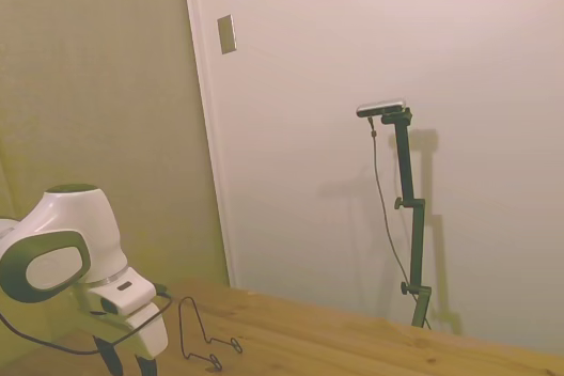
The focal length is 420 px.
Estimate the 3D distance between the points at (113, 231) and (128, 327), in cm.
14.2
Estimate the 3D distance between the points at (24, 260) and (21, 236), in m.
0.03
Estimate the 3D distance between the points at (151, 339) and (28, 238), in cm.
21.2
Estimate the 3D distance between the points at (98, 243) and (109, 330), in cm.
15.5
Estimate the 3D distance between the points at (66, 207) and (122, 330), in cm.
20.0
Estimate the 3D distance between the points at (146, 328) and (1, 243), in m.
0.21
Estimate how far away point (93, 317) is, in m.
0.66
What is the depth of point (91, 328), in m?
0.68
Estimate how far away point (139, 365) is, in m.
0.65
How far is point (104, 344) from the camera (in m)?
0.70
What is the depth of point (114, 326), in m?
0.63
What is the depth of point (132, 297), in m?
0.58
